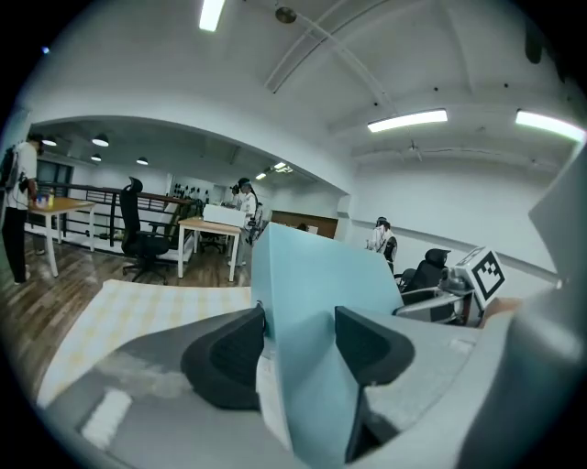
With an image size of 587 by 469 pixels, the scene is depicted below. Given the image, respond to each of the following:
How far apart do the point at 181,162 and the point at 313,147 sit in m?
5.72

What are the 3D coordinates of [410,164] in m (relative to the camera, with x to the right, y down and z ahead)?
(2.454, -1.655, 2.337)

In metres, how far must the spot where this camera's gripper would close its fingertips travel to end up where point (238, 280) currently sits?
2.09

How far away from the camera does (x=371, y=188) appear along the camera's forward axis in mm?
3104

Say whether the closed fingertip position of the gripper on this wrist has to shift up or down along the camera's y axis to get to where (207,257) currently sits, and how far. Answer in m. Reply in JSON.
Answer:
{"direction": "down", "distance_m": 0.303}

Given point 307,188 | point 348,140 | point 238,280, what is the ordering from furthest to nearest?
1. point 307,188
2. point 348,140
3. point 238,280

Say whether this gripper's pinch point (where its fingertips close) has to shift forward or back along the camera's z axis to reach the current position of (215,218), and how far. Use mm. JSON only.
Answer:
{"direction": "forward", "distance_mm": 1777}

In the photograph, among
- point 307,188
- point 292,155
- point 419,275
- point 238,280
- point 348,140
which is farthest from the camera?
point 307,188

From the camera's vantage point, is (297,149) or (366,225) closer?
(297,149)

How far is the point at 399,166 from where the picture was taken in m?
2.54

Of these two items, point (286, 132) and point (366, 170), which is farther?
point (366, 170)

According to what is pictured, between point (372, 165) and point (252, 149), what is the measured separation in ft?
9.55

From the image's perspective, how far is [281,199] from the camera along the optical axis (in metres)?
6.52

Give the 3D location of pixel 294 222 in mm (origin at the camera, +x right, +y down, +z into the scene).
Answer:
(-156, -705, 5628)

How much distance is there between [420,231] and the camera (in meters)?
2.20

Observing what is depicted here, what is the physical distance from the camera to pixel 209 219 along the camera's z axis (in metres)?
1.85

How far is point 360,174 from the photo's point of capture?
11.031 feet

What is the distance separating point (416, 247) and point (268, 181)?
6.23 meters

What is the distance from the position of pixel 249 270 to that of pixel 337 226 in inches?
104.01

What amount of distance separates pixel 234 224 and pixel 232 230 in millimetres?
332

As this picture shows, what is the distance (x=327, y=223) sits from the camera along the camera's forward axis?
13.927ft

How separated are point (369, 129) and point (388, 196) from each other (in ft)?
5.01

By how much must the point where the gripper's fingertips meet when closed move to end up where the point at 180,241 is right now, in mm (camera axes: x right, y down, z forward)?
(-1465, -28, 1292)

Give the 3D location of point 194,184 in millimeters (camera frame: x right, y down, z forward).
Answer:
(-4857, -2573, 5354)

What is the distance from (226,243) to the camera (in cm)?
311.2

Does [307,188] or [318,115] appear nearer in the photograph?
[318,115]

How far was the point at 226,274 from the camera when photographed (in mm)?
1987
